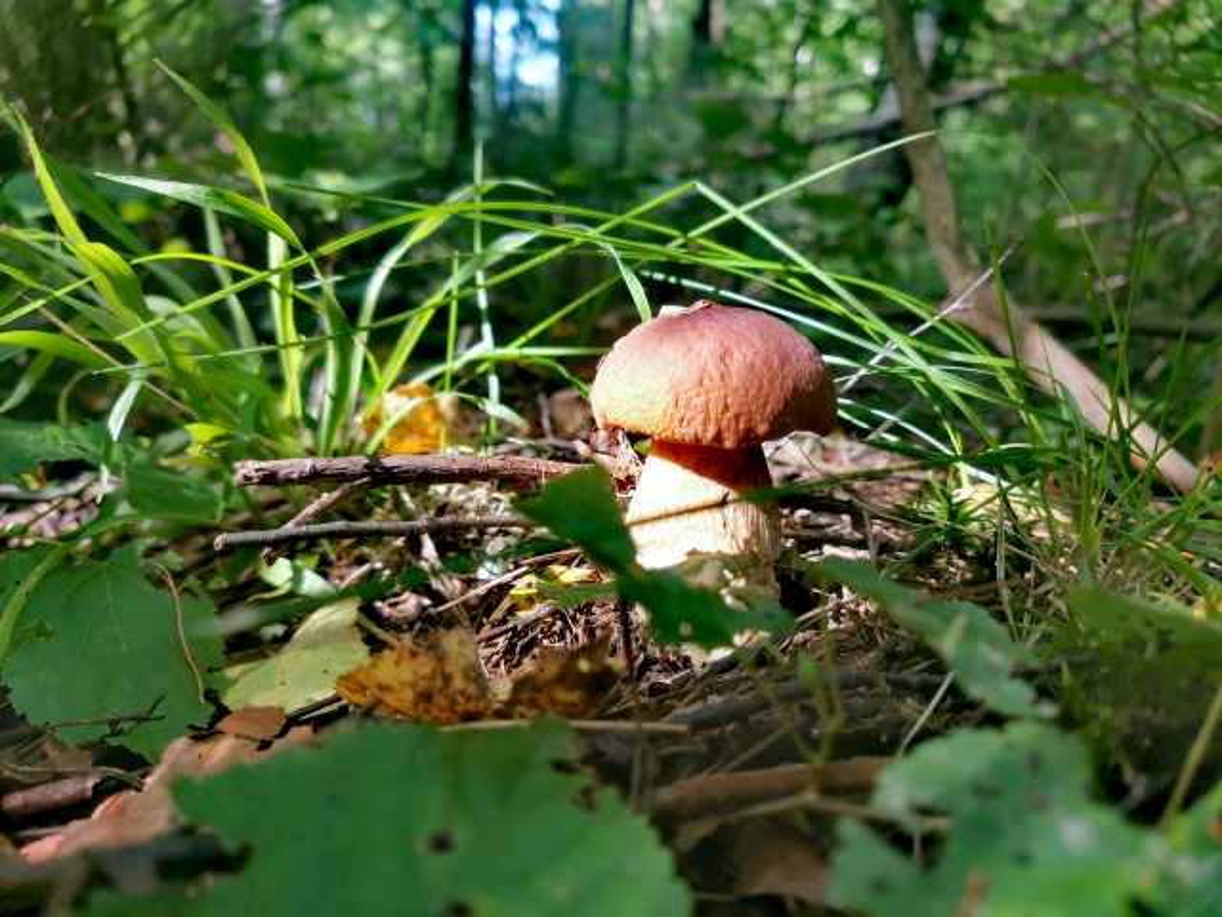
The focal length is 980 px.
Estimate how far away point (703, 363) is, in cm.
31.6
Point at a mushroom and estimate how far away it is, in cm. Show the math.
Position in the image: (709, 426)
Edge pixels: (705, 553), (716, 304)
Size in the image = √((716 - 705)² + (553 - 304)²) = 249 px
Real size ≈ 8.2 cm
Distance = focal length · real size / size in the image = 980 · 8.2 / 249 = 32.3 cm
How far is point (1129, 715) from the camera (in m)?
0.226
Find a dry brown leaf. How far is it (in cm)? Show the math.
Position in the image: (155, 791)
Edge pixels: (29, 860), (281, 715)
Size in the image = √((281 - 29)² + (860 - 715)²) = 291 px
Real size ≈ 7.2 cm
Distance = focal length · real size / size in the image = 980 · 7.2 / 291 = 24.2 cm
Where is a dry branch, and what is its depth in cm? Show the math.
Position in the image: (401, 470)
Edge pixels: (233, 470), (581, 467)
Size in the image = √((581 - 233)² + (470 - 467)²) = 348 px
Real size ≈ 12.4 cm
Distance = focal length · real size / size in the image = 980 · 12.4 / 348 = 34.9 cm
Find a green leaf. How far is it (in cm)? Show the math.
Position in the image: (638, 583)
Edge pixels: (539, 491), (783, 631)
Size in the image = √((783 - 539)² + (631 - 491)²) = 281 px
Real size ≈ 6.3 cm
Distance = focal length · real size / size in the image = 980 · 6.3 / 281 = 22.0 cm
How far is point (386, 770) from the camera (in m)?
0.189
